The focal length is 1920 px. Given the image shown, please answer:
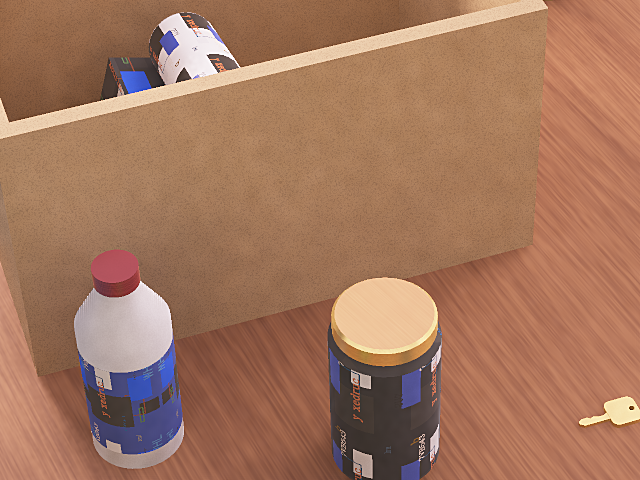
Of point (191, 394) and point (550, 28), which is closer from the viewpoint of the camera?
point (191, 394)

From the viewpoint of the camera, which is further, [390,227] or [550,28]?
[550,28]

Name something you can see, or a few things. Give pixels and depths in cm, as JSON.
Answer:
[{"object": "bottle", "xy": [128, 365], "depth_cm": 122.7}]

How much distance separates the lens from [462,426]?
4.317 feet

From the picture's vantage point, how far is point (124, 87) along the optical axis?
1.437m

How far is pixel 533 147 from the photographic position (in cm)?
137.5

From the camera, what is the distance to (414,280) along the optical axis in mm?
1419

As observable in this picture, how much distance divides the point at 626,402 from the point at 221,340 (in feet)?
0.951

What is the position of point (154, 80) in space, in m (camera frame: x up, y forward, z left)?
(0.120, 1.454, 0.125)

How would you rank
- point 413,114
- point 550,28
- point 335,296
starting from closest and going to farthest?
point 413,114, point 335,296, point 550,28

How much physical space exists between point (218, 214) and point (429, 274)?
7.49 inches

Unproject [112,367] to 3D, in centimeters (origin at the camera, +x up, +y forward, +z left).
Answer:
(-8.1, 122.8, 13.2)

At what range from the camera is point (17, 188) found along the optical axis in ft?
4.071

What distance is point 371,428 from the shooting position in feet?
4.039

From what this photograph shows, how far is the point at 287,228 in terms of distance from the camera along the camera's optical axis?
134.6cm

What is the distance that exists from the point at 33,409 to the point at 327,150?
27.3cm

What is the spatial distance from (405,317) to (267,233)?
173mm

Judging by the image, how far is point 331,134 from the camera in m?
1.301
